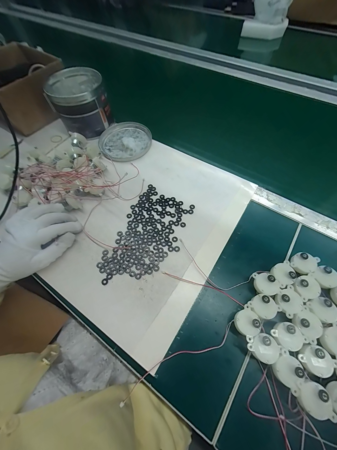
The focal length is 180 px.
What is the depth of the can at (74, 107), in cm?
45.2
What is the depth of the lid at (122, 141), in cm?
44.8
